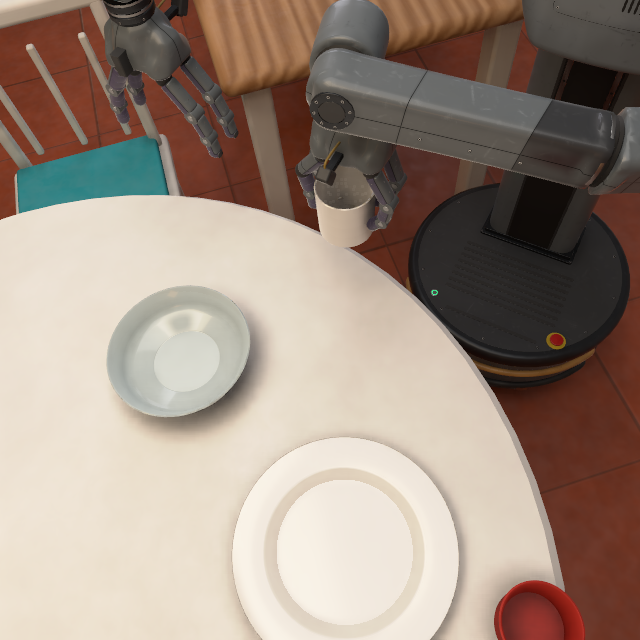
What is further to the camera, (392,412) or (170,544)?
(392,412)

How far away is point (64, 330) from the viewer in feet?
3.358

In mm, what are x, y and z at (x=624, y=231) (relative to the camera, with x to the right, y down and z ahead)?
(1009, -293, 1940)

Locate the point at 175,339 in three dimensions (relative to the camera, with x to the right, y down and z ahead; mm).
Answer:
(-244, 33, 989)

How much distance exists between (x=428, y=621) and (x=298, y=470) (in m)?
0.261

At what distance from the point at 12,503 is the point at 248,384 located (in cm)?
39.4

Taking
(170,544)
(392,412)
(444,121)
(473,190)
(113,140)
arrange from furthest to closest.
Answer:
(113,140) → (473,190) → (392,412) → (170,544) → (444,121)

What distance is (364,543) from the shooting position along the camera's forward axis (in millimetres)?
814

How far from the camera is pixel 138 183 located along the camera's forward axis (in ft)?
5.051

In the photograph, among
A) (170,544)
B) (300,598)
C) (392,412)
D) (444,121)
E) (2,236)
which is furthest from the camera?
(2,236)

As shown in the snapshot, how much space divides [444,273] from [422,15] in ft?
2.100

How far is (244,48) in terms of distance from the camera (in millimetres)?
1331

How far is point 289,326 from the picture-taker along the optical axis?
0.992 metres

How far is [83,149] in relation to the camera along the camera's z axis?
2322 millimetres

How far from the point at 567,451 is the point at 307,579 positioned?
107.4cm

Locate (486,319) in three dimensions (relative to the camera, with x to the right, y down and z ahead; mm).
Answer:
(437, -1, 1535)

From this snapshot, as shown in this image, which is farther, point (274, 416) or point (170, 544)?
point (274, 416)

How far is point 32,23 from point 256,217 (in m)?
2.372

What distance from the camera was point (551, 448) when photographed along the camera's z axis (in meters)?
1.620

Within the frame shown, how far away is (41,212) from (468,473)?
0.934 m

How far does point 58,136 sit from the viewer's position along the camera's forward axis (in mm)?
2368

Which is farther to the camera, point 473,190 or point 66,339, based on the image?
point 473,190

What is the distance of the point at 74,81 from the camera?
252.4 cm
